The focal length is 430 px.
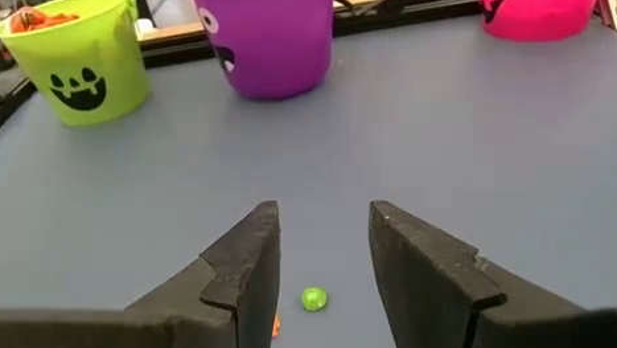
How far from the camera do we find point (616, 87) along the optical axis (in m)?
0.38

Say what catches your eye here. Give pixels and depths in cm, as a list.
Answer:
- green basket [79,52]: 41.3 cm

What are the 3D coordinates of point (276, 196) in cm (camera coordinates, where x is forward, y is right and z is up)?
(32.7, -2.5, -1.7)

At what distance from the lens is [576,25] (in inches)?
18.27

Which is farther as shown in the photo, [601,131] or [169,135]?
[169,135]

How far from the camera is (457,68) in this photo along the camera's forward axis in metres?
0.45

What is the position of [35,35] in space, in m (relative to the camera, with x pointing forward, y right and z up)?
(0.389, -0.263, 0.133)

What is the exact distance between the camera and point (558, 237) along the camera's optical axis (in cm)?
26.2

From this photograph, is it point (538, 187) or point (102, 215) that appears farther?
point (102, 215)

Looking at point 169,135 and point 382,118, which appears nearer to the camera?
point 382,118

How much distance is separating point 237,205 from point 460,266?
0.27 m

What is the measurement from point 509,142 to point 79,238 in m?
0.34

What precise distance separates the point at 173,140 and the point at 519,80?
33.8cm

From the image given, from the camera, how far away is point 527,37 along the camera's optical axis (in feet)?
1.55

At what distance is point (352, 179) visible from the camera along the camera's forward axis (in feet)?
1.08

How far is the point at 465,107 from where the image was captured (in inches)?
15.18

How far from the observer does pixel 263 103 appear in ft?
1.47

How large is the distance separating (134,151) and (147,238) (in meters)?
0.13
